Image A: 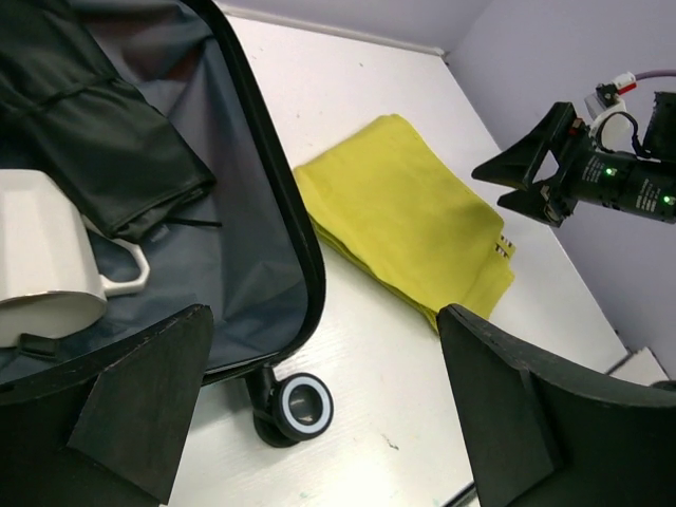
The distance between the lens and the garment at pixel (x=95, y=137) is 34.0 centimeters.
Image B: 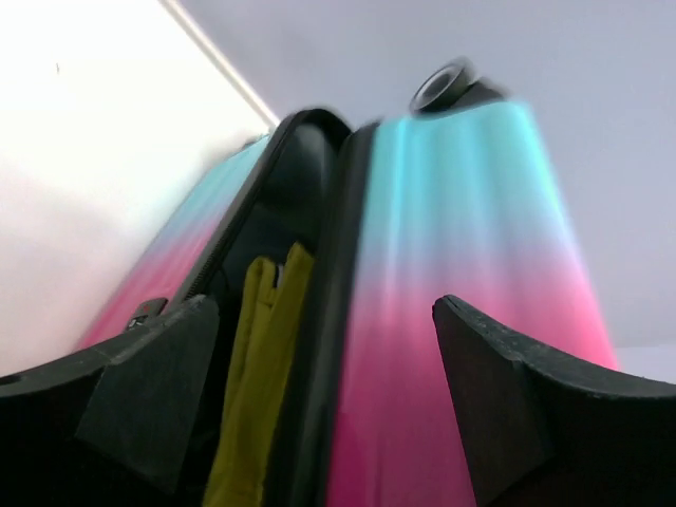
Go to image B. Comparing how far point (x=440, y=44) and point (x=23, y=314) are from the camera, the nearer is point (x=23, y=314).
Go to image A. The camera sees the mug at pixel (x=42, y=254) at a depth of 27.0 centimeters.
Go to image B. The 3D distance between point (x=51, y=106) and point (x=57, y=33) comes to 5.9 centimeters.
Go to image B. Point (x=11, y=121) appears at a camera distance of 24.8 centimeters.
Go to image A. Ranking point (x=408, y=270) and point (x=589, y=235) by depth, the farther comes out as point (x=589, y=235).
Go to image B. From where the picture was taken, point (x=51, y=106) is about 27.1 centimeters away.
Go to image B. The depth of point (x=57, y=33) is 28.6 centimeters.
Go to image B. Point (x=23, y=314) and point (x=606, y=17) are 50.8 centimeters apart.
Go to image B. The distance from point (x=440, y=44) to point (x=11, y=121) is 36.1 centimeters.
